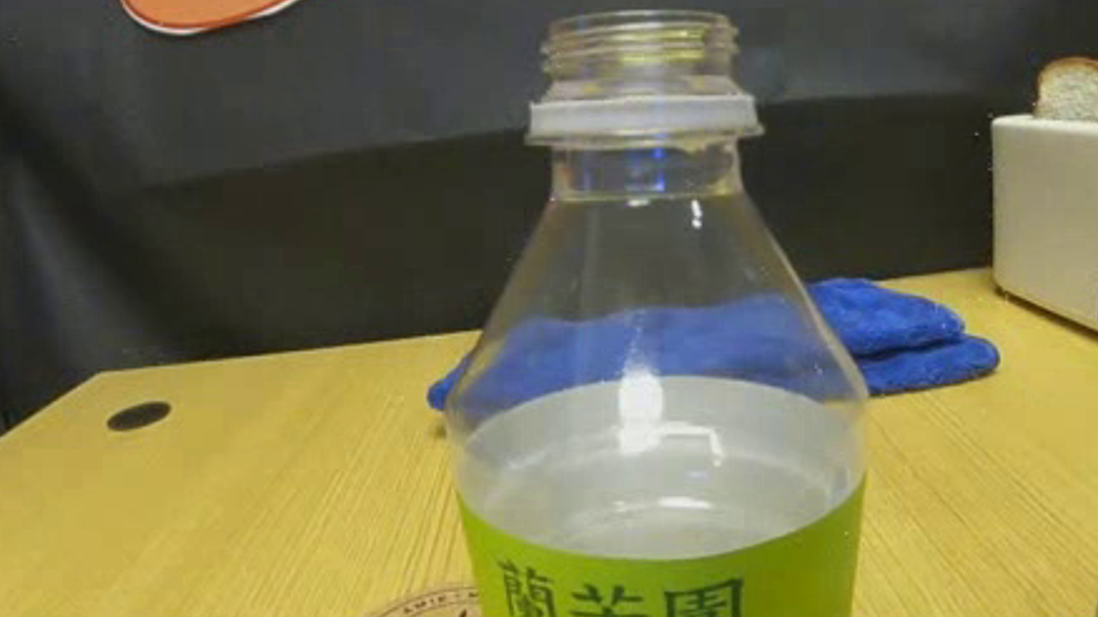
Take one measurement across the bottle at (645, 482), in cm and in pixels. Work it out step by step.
Physical size ≈ 4.9 cm
Edge pixels: (466, 517), (860, 442)
Size in the image = sqrt((860 - 466)^2 + (517 - 442)^2) = 401 px
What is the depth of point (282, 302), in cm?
62.9
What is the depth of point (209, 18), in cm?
56.9
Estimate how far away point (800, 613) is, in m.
0.09
